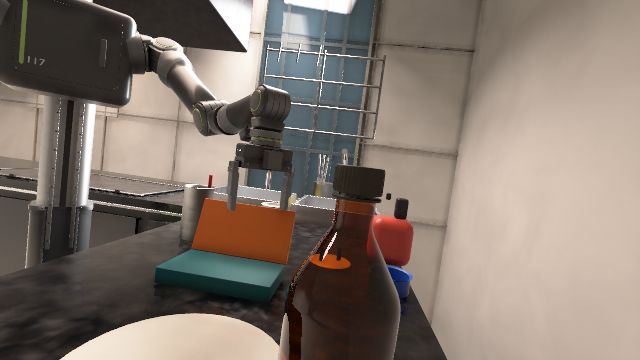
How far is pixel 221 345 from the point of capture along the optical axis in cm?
37.9

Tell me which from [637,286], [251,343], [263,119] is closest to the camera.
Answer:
[251,343]

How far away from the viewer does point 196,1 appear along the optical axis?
147.3cm

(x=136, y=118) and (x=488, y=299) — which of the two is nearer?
(x=488, y=299)

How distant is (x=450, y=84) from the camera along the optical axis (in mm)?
1997

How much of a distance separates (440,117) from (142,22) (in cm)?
194.0

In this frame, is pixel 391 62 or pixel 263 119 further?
pixel 391 62

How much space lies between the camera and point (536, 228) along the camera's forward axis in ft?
3.560

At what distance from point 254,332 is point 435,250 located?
1.889 metres

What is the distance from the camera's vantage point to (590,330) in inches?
31.60

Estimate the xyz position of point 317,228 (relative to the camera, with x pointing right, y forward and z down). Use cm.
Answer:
(-1.0, 116.9, 19.4)

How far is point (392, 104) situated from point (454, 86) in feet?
1.405

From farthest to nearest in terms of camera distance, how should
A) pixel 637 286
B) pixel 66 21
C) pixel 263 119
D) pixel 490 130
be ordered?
pixel 490 130 > pixel 66 21 > pixel 637 286 > pixel 263 119

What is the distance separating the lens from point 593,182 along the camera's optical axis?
85.9 centimetres

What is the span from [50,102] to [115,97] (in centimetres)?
25.9

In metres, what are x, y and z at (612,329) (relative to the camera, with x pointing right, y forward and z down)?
(0.741, 0.740, 0.379)

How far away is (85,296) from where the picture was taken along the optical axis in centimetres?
46.8

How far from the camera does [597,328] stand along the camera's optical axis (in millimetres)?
782

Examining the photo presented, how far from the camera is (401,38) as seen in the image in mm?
2019

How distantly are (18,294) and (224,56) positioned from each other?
2044 mm

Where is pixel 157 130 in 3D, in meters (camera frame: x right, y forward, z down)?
(-1.247, 2.243, -0.380)

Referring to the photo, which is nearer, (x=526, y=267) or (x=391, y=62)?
(x=526, y=267)

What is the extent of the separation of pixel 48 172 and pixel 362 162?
1.644 meters
